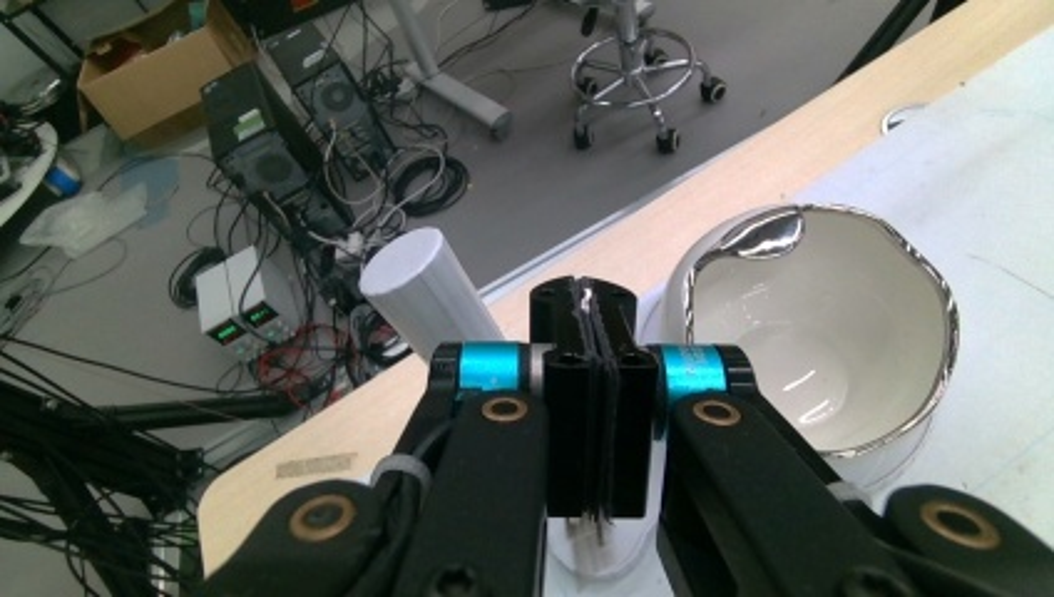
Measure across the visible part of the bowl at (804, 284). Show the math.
True size ≈ 12.4 cm
Edges: (712, 234), (936, 404)
Size in pixels = √((936 − 712)² + (404 − 234)²) = 281 px
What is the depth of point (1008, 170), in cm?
37.2
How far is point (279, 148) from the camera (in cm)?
129.2
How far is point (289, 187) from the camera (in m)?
1.378
